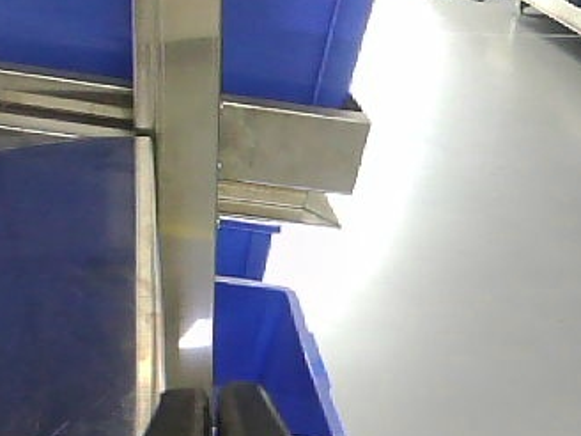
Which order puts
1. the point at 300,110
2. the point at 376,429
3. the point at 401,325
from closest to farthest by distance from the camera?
the point at 300,110 < the point at 376,429 < the point at 401,325

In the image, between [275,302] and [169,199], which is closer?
[169,199]

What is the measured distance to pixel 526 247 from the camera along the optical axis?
225.2 centimetres

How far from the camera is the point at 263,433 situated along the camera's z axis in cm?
10.1

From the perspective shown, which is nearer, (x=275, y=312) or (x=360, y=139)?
(x=360, y=139)

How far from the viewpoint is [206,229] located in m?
0.691

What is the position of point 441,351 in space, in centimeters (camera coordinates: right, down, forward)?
(30.5, 27.2, 181.4)

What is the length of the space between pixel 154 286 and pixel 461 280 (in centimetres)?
169.6

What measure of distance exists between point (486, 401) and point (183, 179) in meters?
1.163

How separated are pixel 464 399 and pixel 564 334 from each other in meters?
0.346

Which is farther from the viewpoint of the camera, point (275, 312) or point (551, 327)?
point (551, 327)

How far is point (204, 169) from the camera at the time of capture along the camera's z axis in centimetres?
67.3

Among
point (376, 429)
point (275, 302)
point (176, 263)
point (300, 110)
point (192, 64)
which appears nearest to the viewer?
point (192, 64)

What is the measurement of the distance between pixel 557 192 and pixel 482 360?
92.6cm

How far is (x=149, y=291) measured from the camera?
452mm

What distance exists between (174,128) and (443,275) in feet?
4.987

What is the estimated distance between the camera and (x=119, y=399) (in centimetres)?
37.0

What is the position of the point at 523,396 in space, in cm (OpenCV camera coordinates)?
(43.6, 33.7, 170.6)

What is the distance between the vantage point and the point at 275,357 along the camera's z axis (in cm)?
127.4

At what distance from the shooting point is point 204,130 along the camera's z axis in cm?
66.0

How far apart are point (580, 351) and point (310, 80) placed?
50.83 inches

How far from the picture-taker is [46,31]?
0.710m

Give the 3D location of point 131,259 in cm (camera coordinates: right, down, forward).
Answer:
(-8.8, 2.3, 48.1)
